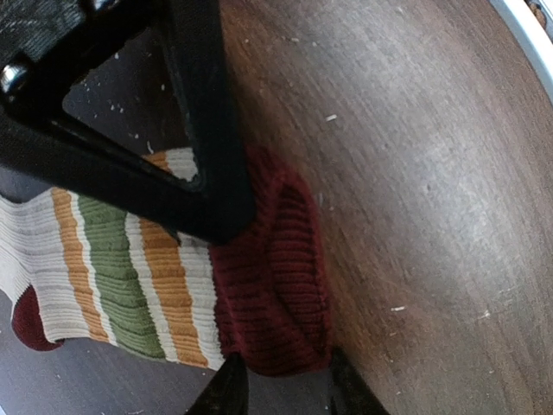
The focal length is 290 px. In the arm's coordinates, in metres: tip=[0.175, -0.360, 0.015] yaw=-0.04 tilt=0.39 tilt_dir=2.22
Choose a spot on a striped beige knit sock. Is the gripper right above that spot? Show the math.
Striped beige knit sock: pixel (112, 277)
Where the gripper would land: (287, 367)
Error right in the picture ≈ -0.074 m
Error up in the picture ≈ 0.026 m
Picture right, in the arm's axes = (cos(yaw), sin(yaw)) = (cos(-0.04), sin(-0.04)) = (0.999, -0.040)
Picture up, in the arm's axes = (-sin(yaw), cos(yaw)) = (0.040, 0.999)
Move = error right · picture right + error up · picture up = -0.074 · (0.999, -0.040) + 0.026 · (0.040, 0.999) = (-0.073, 0.029) m
Target = tip + move = (0.175, -0.360) + (-0.073, 0.029) = (0.102, -0.331) m
Length of the move = √((-0.073)² + 0.029²) = 0.079 m
Lined up (within 0.02 m)? 0.079 ≥ 0.02, so no
